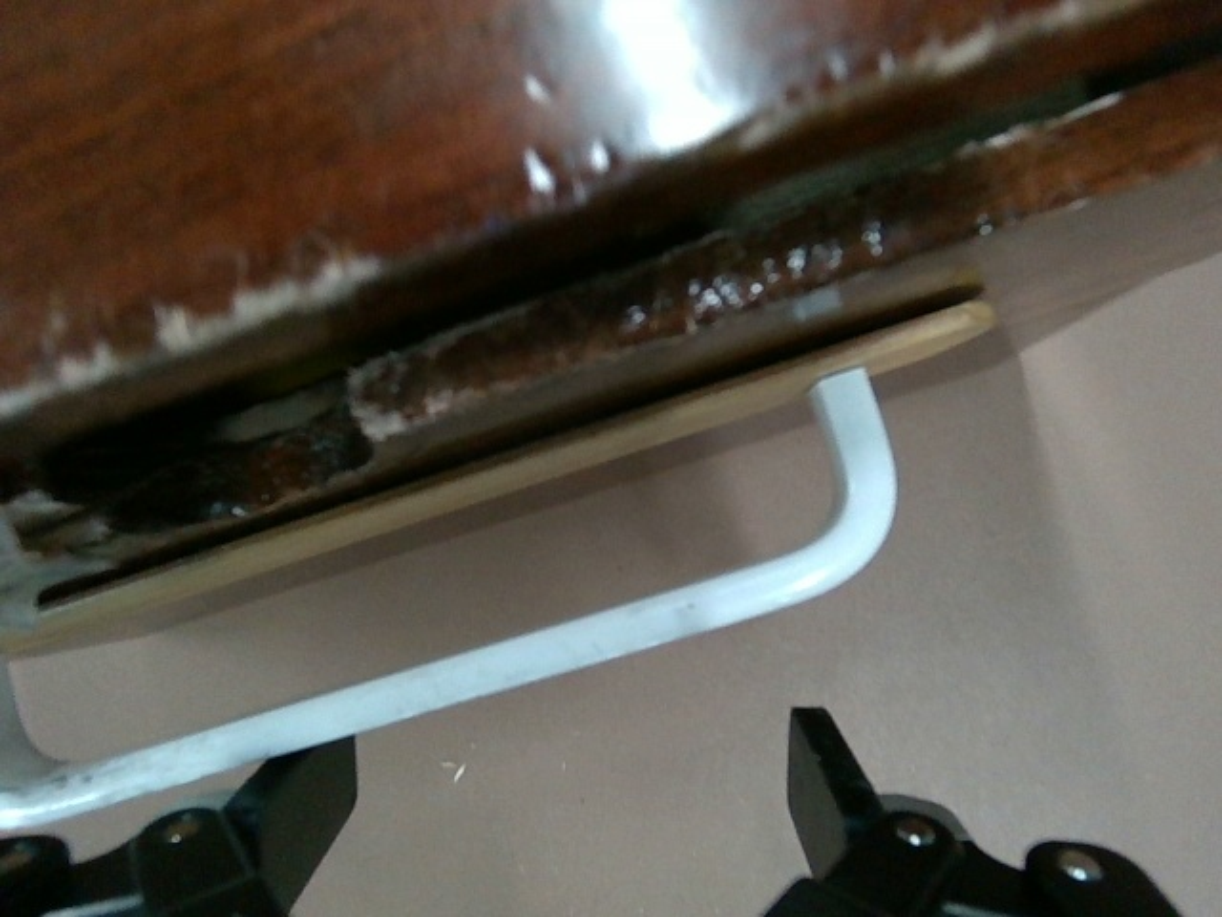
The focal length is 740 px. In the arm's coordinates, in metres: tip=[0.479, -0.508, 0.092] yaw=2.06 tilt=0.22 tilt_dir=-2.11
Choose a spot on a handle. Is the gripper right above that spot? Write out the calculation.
Handle: at (44, 788)
Going straight down, the gripper lands at: (621, 670)
Offset right in the picture ~ -0.070 m
Offset up in the picture ~ 0.009 m, ignoring height (the point only appears below the landing spot because of the viewpoint)
Picture right, in the arm's axes = (cos(yaw), sin(yaw)) = (cos(2.06), sin(2.06)) = (-0.470, 0.883)
Picture up, in the arm's axes = (-sin(yaw), cos(yaw)) = (-0.883, -0.470)
Move = offset right * picture right + offset up * picture up = -0.070 * (-0.470, 0.883) + 0.009 * (-0.883, -0.470) = (0.025, -0.066) m
New position = tip + move = (0.479, -0.508) + (0.025, -0.066) = (0.504, -0.574) m
Length of the move = sqrt(0.025**2 + (-0.066)**2) = 0.071 m
Lined up (within 0.02 m)? 0.071 >= 0.02, so no
